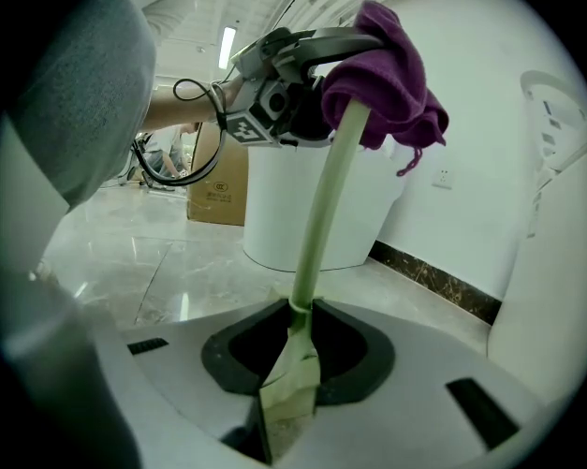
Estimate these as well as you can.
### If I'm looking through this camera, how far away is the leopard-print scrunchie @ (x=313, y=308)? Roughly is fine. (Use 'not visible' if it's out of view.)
not visible

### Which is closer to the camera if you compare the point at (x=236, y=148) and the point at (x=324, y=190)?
the point at (x=324, y=190)

